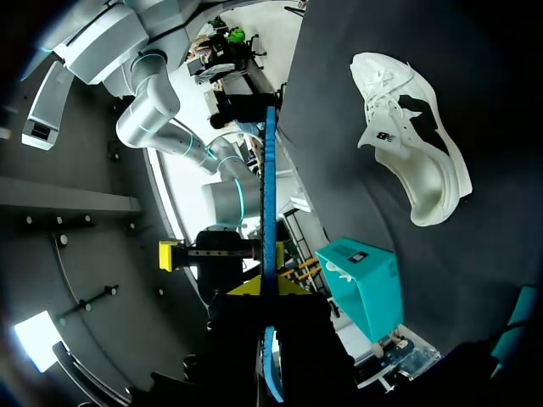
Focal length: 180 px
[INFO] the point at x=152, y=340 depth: 1.7 metres
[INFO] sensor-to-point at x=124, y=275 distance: 1.9 metres
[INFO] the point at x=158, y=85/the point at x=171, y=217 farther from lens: the point at x=171, y=217
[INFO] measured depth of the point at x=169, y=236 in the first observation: 2.8 metres
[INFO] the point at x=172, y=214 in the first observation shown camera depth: 2.9 metres
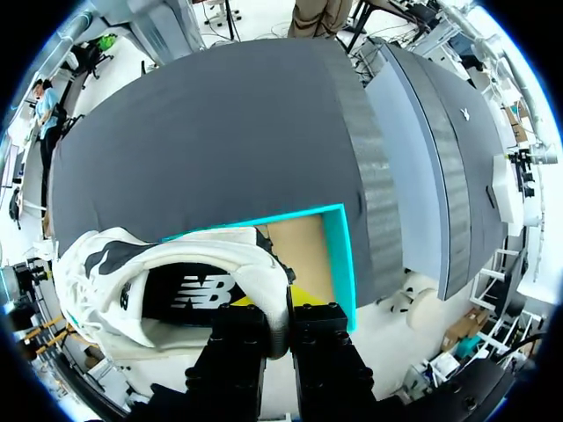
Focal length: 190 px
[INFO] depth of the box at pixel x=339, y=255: 0.4 metres
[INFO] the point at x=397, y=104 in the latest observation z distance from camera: 0.7 metres
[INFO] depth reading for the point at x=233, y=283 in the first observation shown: 0.2 metres
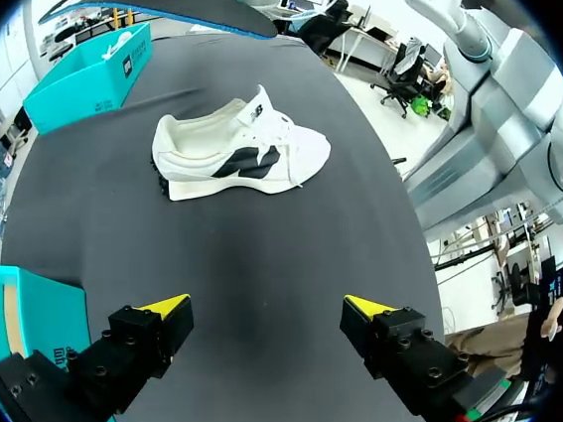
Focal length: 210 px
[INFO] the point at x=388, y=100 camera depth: 2.5 metres
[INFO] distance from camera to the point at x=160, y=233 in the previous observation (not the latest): 0.5 metres
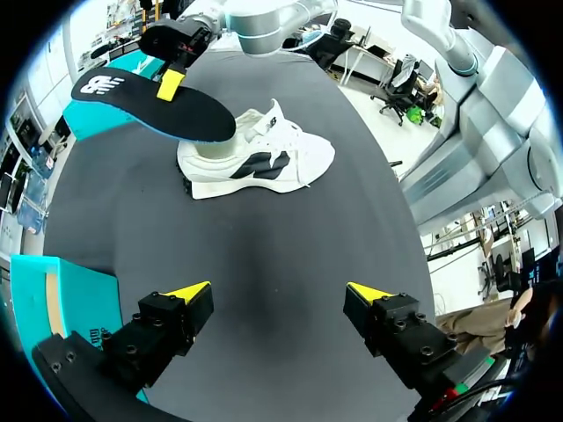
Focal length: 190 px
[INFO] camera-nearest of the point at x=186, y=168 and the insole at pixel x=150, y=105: the insole at pixel x=150, y=105
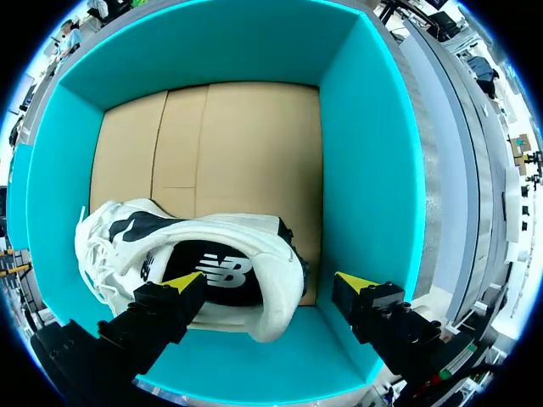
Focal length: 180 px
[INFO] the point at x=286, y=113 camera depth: 0.2 metres
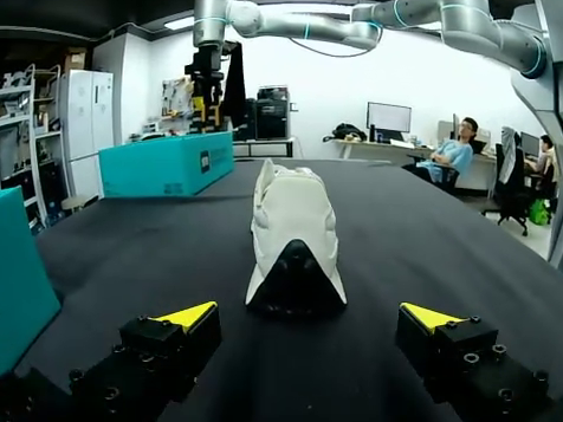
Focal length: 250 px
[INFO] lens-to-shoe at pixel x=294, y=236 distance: 0.2 metres
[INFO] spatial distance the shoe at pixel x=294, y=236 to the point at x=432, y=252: 0.2 metres
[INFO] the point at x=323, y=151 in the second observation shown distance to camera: 0.5 metres
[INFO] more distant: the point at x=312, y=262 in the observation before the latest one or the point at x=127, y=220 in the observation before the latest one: the point at x=312, y=262 in the observation before the latest one
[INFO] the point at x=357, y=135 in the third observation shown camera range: 0.5 metres
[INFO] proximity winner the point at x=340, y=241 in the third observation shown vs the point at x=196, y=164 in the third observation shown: the point at x=196, y=164 in the third observation shown
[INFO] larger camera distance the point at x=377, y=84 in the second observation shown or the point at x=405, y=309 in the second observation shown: the point at x=405, y=309 in the second observation shown
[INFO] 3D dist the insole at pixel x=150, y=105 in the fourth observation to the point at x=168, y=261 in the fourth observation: 0.2 metres
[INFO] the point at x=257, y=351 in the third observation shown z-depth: 0.2 metres
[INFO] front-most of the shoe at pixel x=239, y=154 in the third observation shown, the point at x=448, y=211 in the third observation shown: the shoe at pixel x=239, y=154 in the third observation shown
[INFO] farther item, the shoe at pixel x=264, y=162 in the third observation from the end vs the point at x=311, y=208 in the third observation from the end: the point at x=311, y=208 in the third observation from the end
